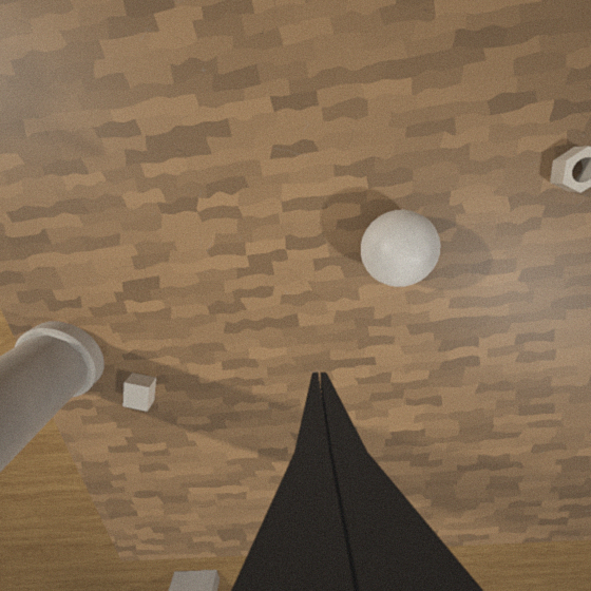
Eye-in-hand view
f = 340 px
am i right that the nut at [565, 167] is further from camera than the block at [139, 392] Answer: no
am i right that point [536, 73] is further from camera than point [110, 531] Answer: no
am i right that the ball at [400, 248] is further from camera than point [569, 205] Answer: no
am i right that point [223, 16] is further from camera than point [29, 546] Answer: no
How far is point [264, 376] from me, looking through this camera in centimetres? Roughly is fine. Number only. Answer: 39
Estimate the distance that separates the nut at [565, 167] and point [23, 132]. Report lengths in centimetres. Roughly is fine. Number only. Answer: 47
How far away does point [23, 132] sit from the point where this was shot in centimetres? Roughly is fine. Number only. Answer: 31
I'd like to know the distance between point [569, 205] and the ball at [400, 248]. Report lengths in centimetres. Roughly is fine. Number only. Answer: 18
